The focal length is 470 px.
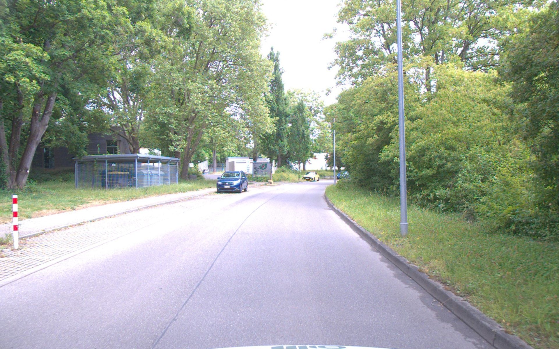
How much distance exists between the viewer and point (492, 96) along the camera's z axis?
51.9ft

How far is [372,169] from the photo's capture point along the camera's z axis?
3073cm

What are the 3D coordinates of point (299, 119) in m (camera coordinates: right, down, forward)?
(2.21, -6.98, 66.44)

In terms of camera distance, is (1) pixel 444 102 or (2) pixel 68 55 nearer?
(1) pixel 444 102

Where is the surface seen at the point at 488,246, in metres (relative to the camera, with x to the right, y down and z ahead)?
(3.67, 1.27, 8.42)

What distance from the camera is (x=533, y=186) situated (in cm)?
1018

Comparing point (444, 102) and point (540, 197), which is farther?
point (444, 102)

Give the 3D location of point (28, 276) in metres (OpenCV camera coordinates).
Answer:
(-3.76, 1.47, 6.90)

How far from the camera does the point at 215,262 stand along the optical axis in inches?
318

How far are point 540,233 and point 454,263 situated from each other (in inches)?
157

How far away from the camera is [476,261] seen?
7.21m

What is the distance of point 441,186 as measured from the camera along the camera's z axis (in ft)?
47.3

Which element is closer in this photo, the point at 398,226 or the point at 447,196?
the point at 398,226

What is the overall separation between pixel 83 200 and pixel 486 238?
17607mm

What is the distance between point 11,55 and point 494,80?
1519 cm

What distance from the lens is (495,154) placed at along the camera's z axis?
1326cm

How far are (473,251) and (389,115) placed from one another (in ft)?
41.4

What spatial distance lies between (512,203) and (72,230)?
1098 cm

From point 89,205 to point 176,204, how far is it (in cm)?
439

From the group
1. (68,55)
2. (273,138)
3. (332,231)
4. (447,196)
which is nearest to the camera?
(332,231)

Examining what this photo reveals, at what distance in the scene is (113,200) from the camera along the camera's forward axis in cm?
2233

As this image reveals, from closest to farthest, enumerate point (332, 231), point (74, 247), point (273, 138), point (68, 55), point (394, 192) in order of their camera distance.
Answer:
1. point (74, 247)
2. point (332, 231)
3. point (68, 55)
4. point (394, 192)
5. point (273, 138)

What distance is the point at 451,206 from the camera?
13.9 metres
